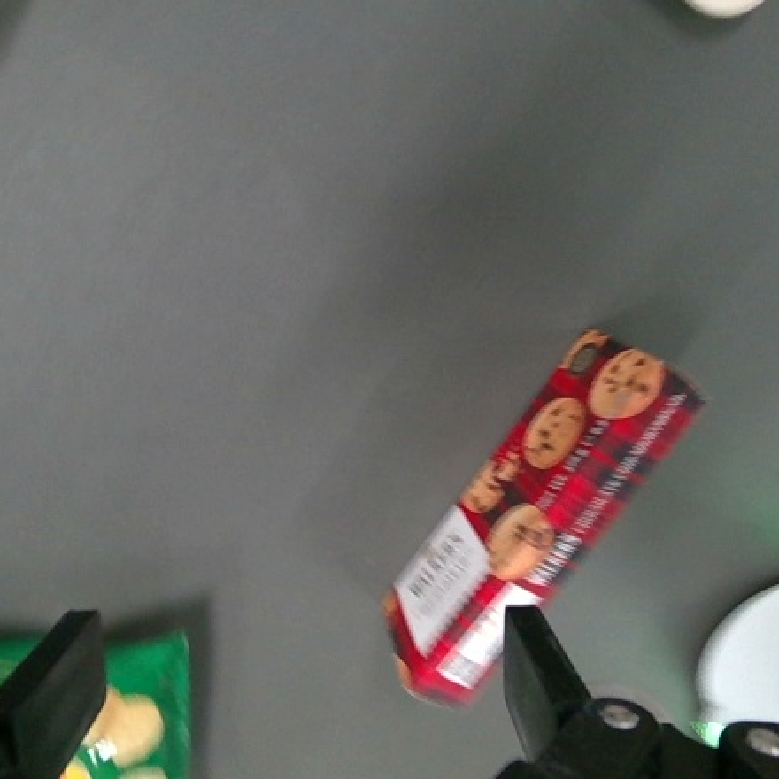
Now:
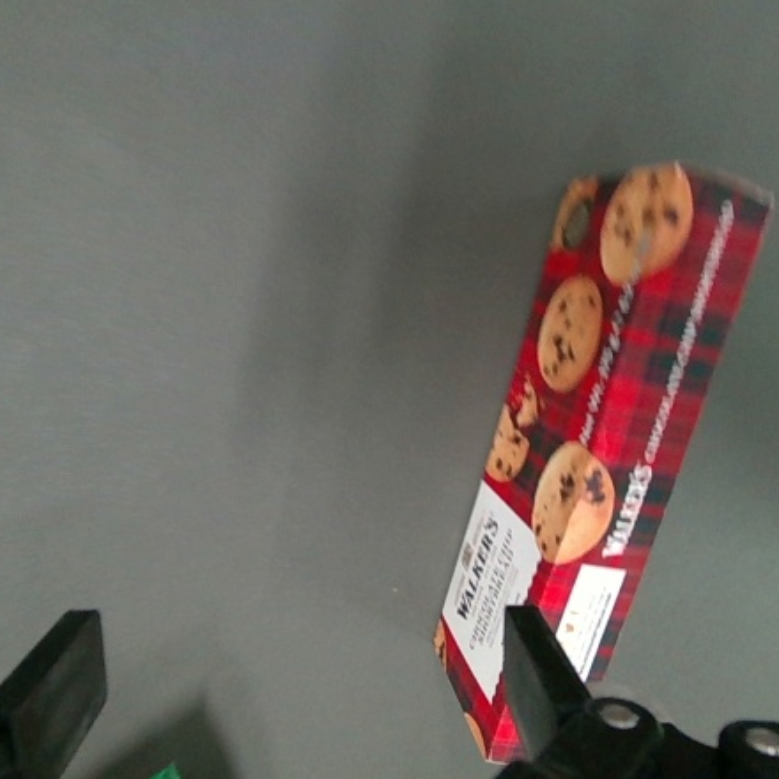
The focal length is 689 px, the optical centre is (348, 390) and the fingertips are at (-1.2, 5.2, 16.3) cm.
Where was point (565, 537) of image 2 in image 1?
[511, 564]
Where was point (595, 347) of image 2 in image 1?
[570, 449]
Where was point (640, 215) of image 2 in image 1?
[625, 378]
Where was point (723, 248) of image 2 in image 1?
[667, 419]
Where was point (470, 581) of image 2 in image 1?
[427, 572]
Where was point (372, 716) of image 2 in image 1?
[322, 643]
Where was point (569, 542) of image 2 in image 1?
[512, 568]
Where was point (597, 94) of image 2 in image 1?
[626, 277]
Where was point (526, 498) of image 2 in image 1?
[487, 529]
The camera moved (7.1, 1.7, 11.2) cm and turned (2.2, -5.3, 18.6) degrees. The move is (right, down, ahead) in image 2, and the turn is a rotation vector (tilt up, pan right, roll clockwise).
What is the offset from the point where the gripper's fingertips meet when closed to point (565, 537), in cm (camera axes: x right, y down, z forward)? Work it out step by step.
Match in image 1: (511, 564)
Lens distortion: small
Without the rotation = (511, 564) rotated by (-2.2, 5.3, -18.6) degrees = (635, 523)
Shift in x = 635 − 565 = 70 px
Pixels from centre = 635 − 348 = 287 px
Depth = (focal length × move right − pixels from centre × move ahead) / shift = (689 × 7.1 − 287 × 11.2) / 70 = (4891.9 − 3214.4) / 70 = 1677.5 / 70 = 24.0 cm
Right of the camera = (x − centre x) × depth / focal length = (565 − 348) × 24.0 / 689 = 7.6 cm
Down from the camera = (y − centre y) × depth / focal length = (537 − 390) × 24.0 / 689 = 5.1 cm
From the fingertips = (right, down, depth) − fingertips = (7.6, 5.1, 24.0) − (-1.2, 5.2, 16.3) = (8.8, -0.1, 7.7) cm
Between the fingers? no
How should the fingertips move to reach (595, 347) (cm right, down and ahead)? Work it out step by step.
Match in image 1: (570, 449)
Lens distortion: small
Without the rotation = (570, 449) rotated by (-2.2, 5.3, -18.6) degrees = (654, 391)
Shift in x = 654 − 595 = 59 px
Pixels from centre = 654 − 348 = 306 px
Depth = (focal length × move right − pixels from centre × move ahead) / shift = (689 × 7.1 − 306 × 11.2) / 59 = (4891.9 − 3427.2) / 59 = 1464.7 / 59 = 24.8 cm
Right of the camera = (x − centre x) × depth / focal length = (595 − 348) × 24.8 / 689 = 8.9 cm
Down from the camera = (y − centre y) × depth / focal length = (347 − 390) × 24.8 / 689 = -1.5 cm
From the fingertips = (right, down, depth) − fingertips = (8.9, -1.5, 24.8) − (-1.2, 5.2, 16.3) = (10.1, -6.7, 8.5) cm
Between the fingers? no
